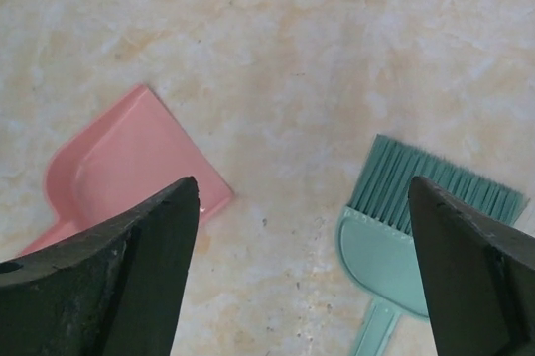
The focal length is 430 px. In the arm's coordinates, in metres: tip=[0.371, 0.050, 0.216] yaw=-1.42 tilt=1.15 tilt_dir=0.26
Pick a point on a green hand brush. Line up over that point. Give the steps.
Green hand brush: pixel (375, 244)
Where the gripper would land: (365, 221)
Error right in the image ≈ 0.007 m
Error up in the image ≈ -0.017 m
Image right, in the arm's axes = (cos(yaw), sin(yaw)) = (cos(-1.42), sin(-1.42)) = (0.150, -0.989)
Image up, in the arm's axes = (-sin(yaw), cos(yaw)) = (0.989, 0.150)
Move = error right × image right + error up × image up = 0.007 × (0.150, -0.989) + (-0.017) × (0.989, 0.150) = (-0.016, -0.009) m
Target = tip + move = (0.371, 0.050) + (-0.016, -0.009) = (0.355, 0.041) m
Length of the move = √((-0.016)² + (-0.009)²) = 0.018 m
Already lined up (within 0.02 m)? 0.018 < 0.02, so yes
